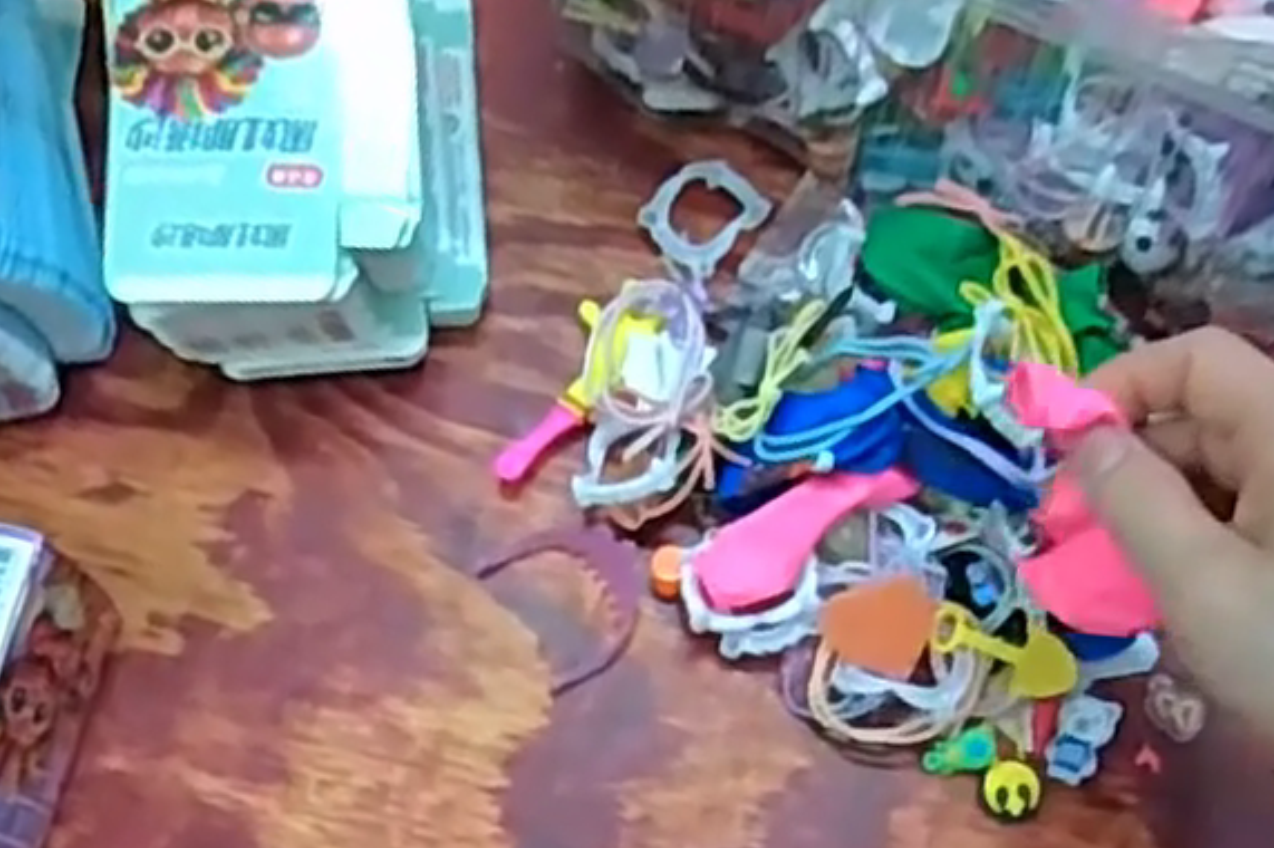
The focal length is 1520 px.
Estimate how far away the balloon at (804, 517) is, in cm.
46.0
